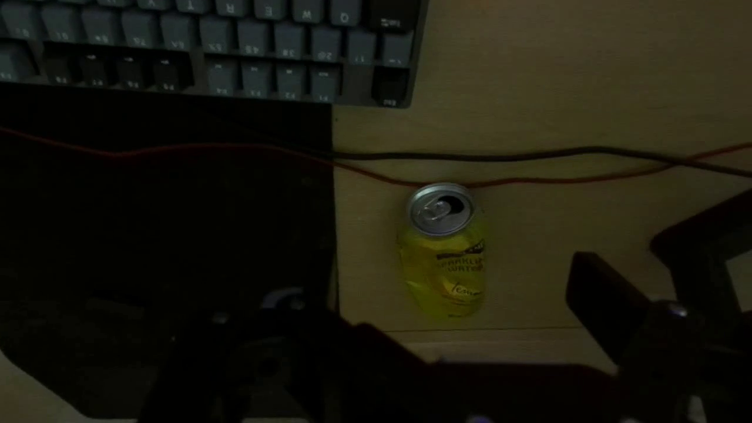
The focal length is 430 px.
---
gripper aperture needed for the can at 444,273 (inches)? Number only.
2.8
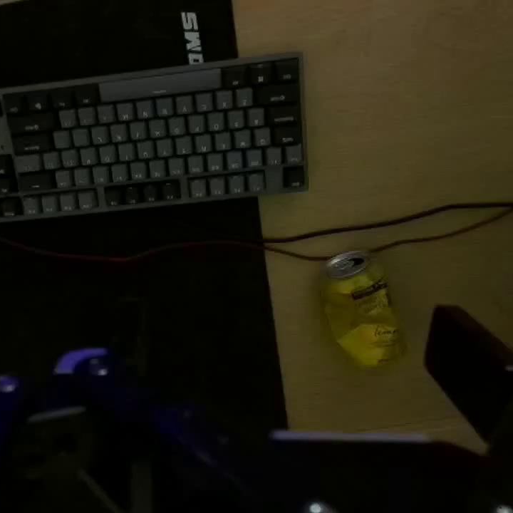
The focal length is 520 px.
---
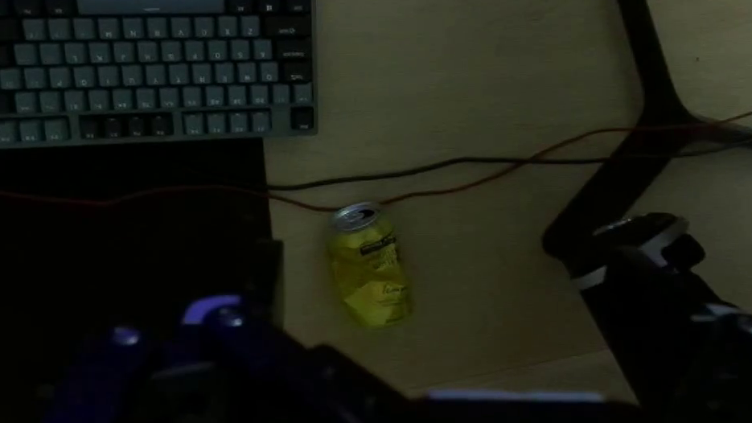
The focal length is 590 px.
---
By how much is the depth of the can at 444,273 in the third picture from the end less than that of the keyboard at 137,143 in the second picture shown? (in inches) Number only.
7.2
